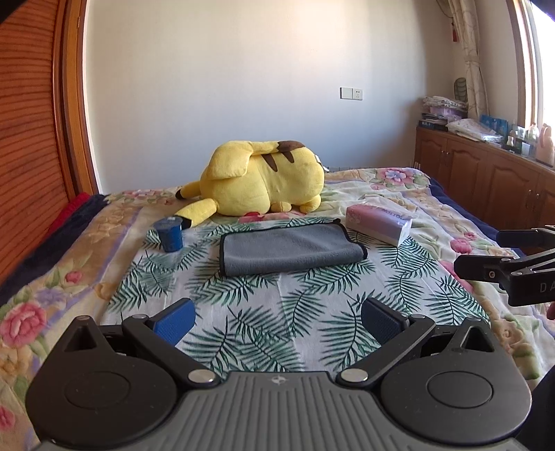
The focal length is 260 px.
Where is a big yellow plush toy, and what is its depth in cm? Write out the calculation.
Location: (263, 180)
Endpoints: (244, 140), (252, 212)
Span in pixels = √((252 − 244)² + (212 − 140)²) = 72 px
Actual span ≈ 21.5 cm
Distance from the camera = focal length × actual span ÷ span in pixels = 260 × 21.5 ÷ 72 = 77.6 cm
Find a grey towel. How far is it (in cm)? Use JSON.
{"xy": [289, 248], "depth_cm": 53.8}
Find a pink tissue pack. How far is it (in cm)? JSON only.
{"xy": [380, 223], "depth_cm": 56.4}
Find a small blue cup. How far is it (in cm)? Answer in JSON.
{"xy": [169, 234], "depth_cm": 52.1}
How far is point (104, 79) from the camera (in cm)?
120.7
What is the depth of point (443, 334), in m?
0.080
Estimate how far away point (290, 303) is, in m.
0.405
